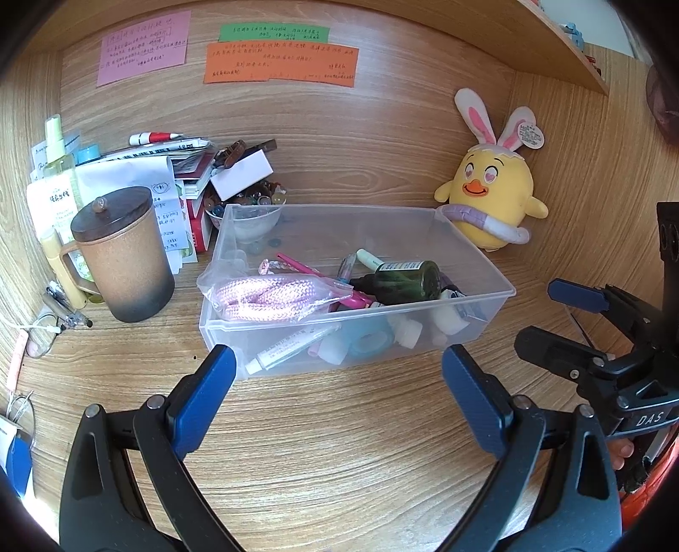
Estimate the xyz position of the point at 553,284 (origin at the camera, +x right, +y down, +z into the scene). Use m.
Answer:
(0.178, 0.008, 0.164)

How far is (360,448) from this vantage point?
0.516 ft

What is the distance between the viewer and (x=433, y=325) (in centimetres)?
19.8

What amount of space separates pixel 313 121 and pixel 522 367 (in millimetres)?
412

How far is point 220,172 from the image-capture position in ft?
0.87

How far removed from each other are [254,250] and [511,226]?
0.36m

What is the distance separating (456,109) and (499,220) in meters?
0.21

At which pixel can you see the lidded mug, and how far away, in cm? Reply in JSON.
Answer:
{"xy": [123, 255], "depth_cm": 16.3}

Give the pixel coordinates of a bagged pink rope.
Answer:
(272,297)

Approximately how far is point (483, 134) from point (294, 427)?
0.49 metres

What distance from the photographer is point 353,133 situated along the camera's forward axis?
1.157 ft

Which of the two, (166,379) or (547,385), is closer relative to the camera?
(166,379)

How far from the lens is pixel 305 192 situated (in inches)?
15.38

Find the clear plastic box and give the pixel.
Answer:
(467, 306)

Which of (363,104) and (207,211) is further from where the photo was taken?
(363,104)

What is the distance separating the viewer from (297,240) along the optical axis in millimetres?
311

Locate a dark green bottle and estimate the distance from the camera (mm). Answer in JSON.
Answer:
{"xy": [403, 278], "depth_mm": 217}

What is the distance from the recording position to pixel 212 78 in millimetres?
241

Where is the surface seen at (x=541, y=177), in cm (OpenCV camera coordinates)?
(35.2, -17.0, 33.0)

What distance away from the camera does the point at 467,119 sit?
0.35 metres

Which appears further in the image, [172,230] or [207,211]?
[207,211]
